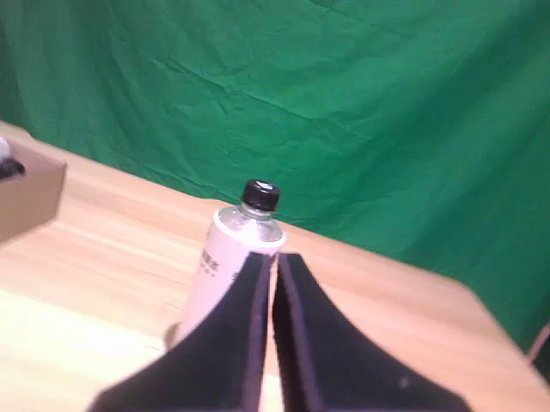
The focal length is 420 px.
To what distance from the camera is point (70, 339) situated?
1.257 ft

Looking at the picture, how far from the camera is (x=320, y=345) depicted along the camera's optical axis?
7.4 cm

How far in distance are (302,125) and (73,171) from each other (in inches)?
19.33

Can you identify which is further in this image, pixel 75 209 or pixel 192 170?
pixel 192 170

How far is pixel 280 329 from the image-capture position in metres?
0.105

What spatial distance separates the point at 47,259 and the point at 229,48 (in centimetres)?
63.6

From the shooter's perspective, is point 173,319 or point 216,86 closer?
point 173,319

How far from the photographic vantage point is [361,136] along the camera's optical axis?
96.1 centimetres

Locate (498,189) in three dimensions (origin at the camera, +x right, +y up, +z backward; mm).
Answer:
(511, 2, -971)

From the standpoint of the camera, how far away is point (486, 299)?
1036 millimetres

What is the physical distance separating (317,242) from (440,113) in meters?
0.418

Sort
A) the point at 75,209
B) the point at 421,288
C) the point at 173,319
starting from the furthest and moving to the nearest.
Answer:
the point at 421,288 > the point at 75,209 > the point at 173,319

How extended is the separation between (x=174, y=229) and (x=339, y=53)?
0.553m

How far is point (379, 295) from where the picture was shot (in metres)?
0.676

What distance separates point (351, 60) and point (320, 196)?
12.49 inches

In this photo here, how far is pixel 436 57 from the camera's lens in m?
0.913

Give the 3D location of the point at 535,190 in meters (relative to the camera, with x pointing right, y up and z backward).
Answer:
(0.592, -0.002, -0.964)

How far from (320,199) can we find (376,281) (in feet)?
1.061

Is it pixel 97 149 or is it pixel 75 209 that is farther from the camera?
pixel 97 149

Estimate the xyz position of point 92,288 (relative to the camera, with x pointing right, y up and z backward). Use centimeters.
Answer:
(-19.3, -10.6, -45.6)

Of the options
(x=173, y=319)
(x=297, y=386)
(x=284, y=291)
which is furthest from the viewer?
(x=173, y=319)

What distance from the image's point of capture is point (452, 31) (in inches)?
35.47

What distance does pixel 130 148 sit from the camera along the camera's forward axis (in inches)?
40.29
